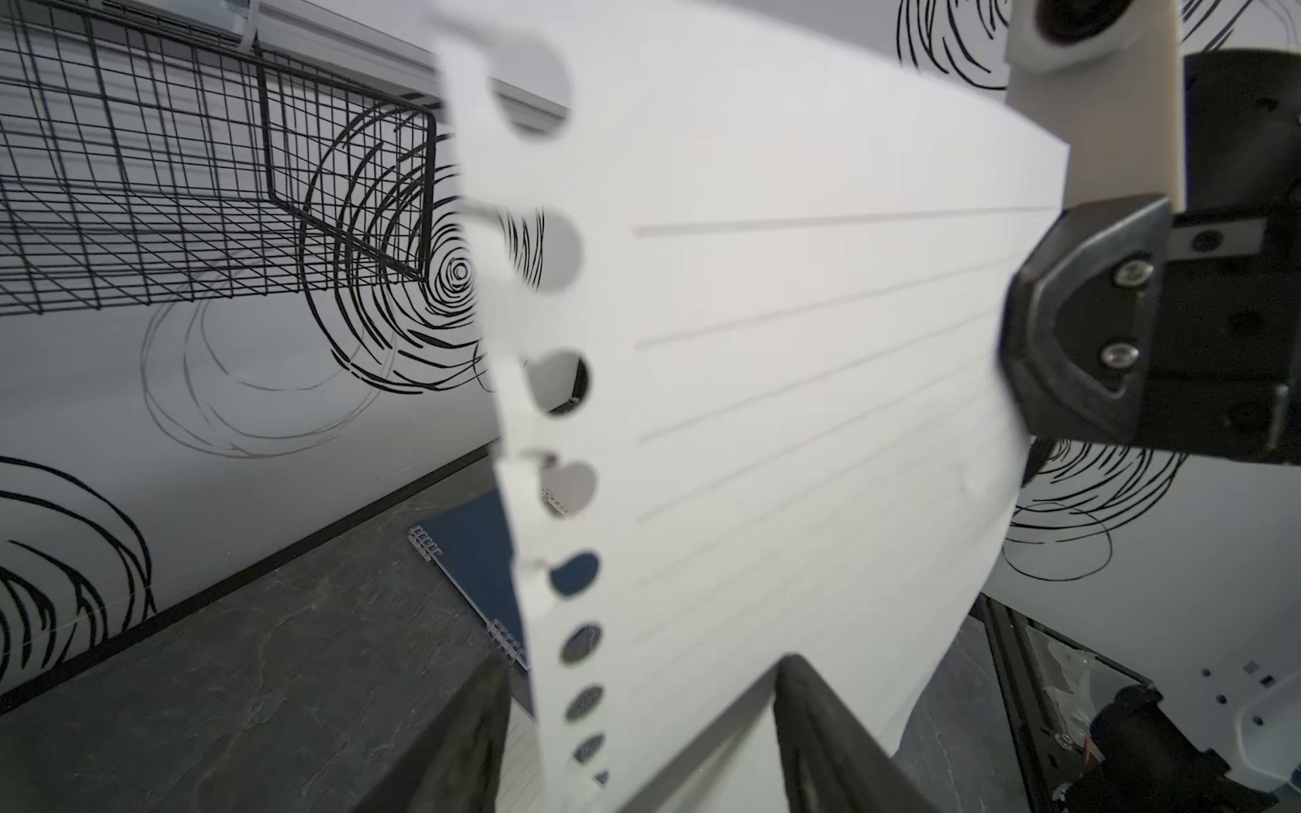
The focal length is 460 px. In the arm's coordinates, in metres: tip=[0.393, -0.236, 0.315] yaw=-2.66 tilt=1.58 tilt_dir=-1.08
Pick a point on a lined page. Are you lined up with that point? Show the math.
Lined page: pixel (810, 207)
Spot straight below the gripper: (646, 667)
Offset right in the picture ≈ 0.000 m
Offset up in the picture ≈ -0.001 m
Picture right, in the arm's axes = (cos(yaw), sin(yaw)) = (cos(-2.66), sin(-2.66)) = (-0.886, -0.463)
Picture up, in the arm's axes = (-sin(yaw), cos(yaw)) = (0.463, -0.886)
Move = offset right · picture right + offset up · picture up = 0.000 · (-0.886, -0.463) + (-0.001) · (0.463, -0.886) = (0.000, 0.001) m
Goal = tip + move = (0.393, -0.236) + (0.000, 0.001) = (0.393, -0.235) m
Distance to move = √(0.000² + 0.001²) = 0.001 m
Lined up (within 0.02 m)? 0.001 < 0.02, so yes
